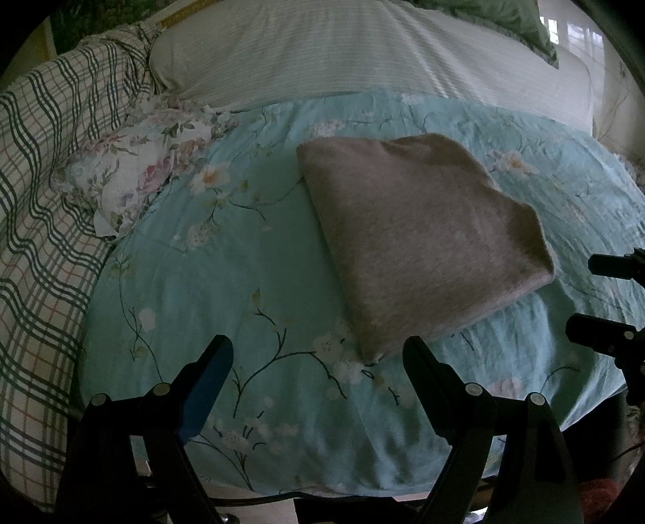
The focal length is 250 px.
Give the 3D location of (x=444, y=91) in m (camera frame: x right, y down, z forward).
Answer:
(0.319, -0.453, 0.452)

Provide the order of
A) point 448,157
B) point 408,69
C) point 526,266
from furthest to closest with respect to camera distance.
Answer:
point 408,69, point 448,157, point 526,266

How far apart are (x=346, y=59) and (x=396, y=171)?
399 millimetres

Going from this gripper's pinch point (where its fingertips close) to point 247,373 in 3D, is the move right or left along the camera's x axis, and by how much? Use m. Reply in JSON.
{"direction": "left", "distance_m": 0.060}

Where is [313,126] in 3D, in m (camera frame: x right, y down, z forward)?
(-0.009, -0.284, 0.435)

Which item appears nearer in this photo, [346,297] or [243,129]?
[346,297]

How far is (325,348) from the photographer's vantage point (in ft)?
0.658

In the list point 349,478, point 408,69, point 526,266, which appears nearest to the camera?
point 349,478

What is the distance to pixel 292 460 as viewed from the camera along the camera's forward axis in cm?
15.3

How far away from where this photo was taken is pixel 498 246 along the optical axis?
7.77 inches

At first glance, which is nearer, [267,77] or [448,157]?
[448,157]

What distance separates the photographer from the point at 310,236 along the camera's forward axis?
28.1 centimetres

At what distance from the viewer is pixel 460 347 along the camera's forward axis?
0.178 meters

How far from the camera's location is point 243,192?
35.9 cm

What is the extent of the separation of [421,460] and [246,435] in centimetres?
13.9

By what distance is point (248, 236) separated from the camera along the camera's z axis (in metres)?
0.300

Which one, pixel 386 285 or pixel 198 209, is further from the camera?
pixel 198 209

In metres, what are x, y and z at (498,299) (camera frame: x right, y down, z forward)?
(0.157, 0.025, 0.175)

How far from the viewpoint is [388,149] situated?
1.022 ft

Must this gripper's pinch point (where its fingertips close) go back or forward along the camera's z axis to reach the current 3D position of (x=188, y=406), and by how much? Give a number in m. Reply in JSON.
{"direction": "back", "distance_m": 0.063}

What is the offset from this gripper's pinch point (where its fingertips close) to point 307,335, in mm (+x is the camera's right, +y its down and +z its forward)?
(-9, 21, 81)

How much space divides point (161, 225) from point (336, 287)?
1.018 feet

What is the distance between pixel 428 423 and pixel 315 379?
0.097 metres

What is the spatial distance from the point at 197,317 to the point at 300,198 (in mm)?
198

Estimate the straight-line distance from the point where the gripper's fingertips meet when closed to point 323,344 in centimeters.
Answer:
7.7

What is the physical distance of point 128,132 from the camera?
0.359 metres

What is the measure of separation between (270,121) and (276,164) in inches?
7.11
